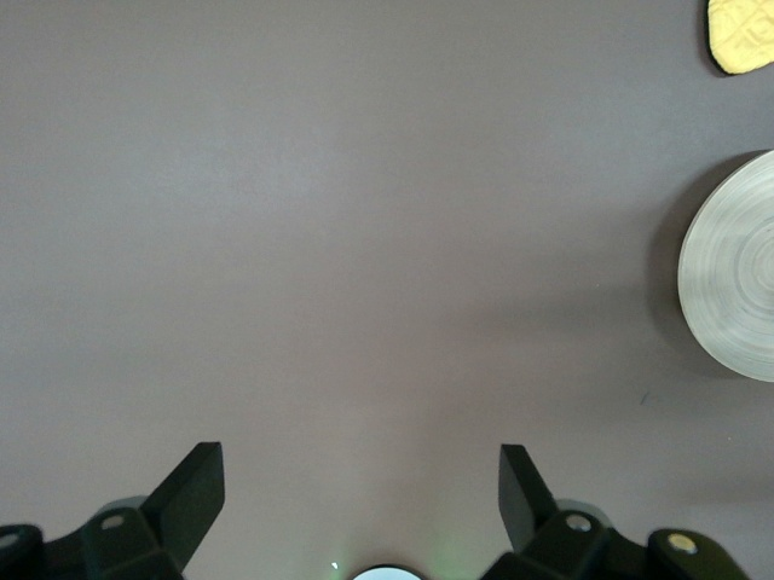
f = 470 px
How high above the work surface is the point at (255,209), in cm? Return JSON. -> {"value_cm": 0.0}
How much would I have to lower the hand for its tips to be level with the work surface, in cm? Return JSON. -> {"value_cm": 46.5}
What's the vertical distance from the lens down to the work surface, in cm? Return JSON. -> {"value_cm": 61.4}
